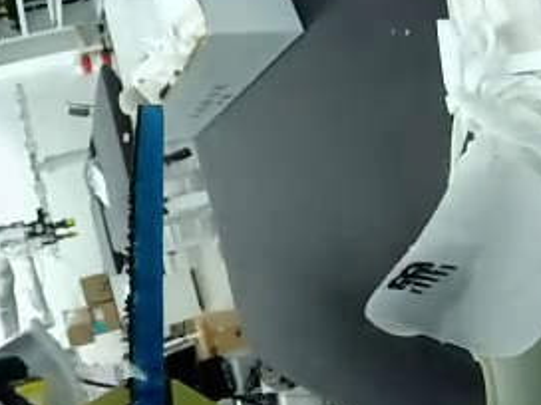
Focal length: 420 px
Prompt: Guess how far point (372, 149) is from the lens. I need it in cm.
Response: About 34.7 cm.

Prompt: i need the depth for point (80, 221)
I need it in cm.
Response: It's roughly 400.6 cm from the lens.

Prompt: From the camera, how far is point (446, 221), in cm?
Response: 13.6 cm from the camera.

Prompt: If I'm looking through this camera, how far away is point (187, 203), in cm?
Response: 161.1 cm, roughly.

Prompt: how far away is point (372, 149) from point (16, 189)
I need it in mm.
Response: Roughly 4581 mm.

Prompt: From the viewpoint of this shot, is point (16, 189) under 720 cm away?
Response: Yes.

